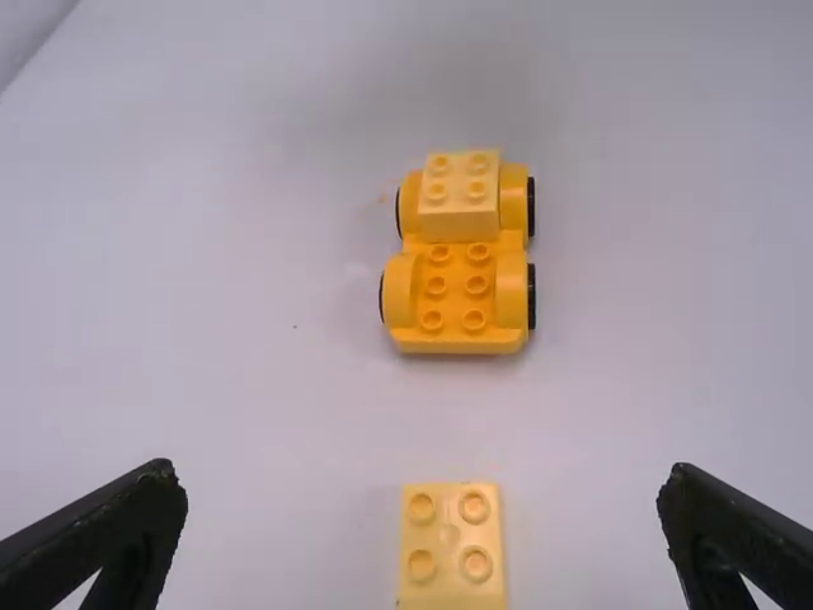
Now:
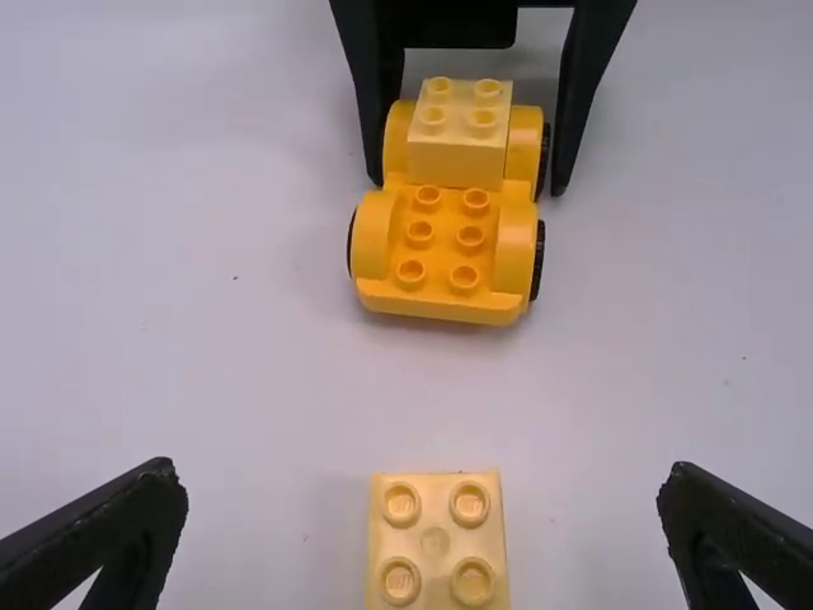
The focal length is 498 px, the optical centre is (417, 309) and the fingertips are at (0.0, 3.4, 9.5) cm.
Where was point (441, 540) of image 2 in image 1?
[452, 534]
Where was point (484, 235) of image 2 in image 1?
[487, 282]
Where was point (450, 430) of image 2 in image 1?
[464, 447]
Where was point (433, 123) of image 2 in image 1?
[437, 197]
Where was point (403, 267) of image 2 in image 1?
[425, 316]
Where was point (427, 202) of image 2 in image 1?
[439, 259]
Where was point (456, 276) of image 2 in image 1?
[468, 319]
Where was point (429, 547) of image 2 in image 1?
[443, 539]
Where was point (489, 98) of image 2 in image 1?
[480, 170]
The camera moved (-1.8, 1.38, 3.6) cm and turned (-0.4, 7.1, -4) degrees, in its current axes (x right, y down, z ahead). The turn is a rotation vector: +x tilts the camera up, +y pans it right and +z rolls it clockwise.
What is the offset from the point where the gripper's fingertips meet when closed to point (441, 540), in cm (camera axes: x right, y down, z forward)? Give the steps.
In image 1: (452, 534)
Lens distortion: small
Corrected for the turn = (452, 534) rotated by (0.4, -7.1, 4) degrees = (375, 530)
Parallax in x = 375 − 441 = -66 px
Pixels from centre = 375 − 417 = -42 px
Depth = (focal length × move right − pixels from centre × move ahead) / parallax = (498 × (-1.8) − (-42) × 3.6) / (-66) = (-896.4 − (-151.2)) / (-66) = -745.2 / (-66) = 11.3 cm
Right of the camera = (x − centre x) × depth / focal length = (441 − 417) × 11.3 / 498 = 0.5 cm
Down from the camera = (y − centre y) × depth / focal length = (540 − 309) × 11.3 / 498 = 5.2 cm
From the fingertips = (right, down, depth) − fingertips = (0.5, 5.2, 11.3) − (0.0, 3.4, 9.5) = (0.5, 1.8, 1.8) cm
Is that point where the fingertips would close? no
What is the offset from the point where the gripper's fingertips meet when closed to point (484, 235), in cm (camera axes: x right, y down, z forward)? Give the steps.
In image 1: (487, 282)
Lens distortion: small
Corrected for the turn = (487, 282) rotated by (0.4, -7.1, 4) degrees = (427, 282)
Parallax in x = 427 − 484 = -57 px
Pixels from centre = 427 − 417 = 10 px
Depth = (focal length × move right − pixels from centre × move ahead) / parallax = (498 × (-1.8) − 10 × 3.6) / (-57) = (-896.4 − 36) / (-57) = -932.4 / (-57) = 16.4 cm
Right of the camera = (x − centre x) × depth / focal length = (484 − 417) × 16.4 / 498 = 2.2 cm
Down from the camera = (y − centre y) × depth / focal length = (235 − 309) × 16.4 / 498 = -2.4 cm
From the fingertips = (right, down, depth) − fingertips = (2.2, -2.4, 16.4) − (0.0, 3.4, 9.5) = (2.2, -5.8, 6.9) cm
Is that point where the fingertips would close? no
